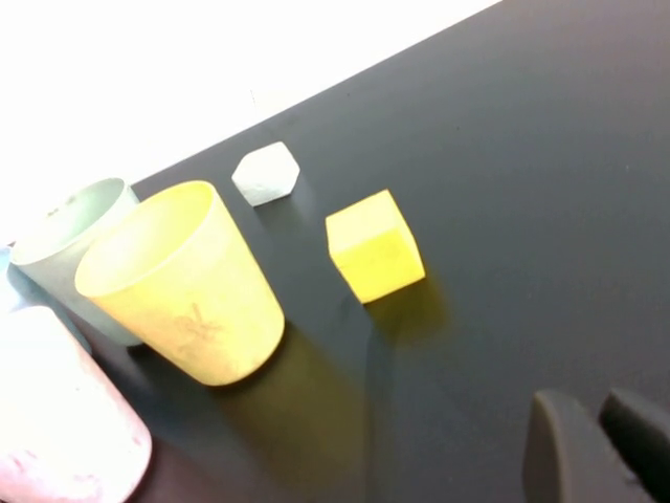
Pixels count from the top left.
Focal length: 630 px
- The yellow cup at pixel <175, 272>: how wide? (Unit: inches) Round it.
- 3 in.
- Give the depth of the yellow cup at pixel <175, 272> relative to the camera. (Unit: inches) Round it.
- 11 in.
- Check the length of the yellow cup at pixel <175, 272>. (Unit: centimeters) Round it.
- 11 cm.
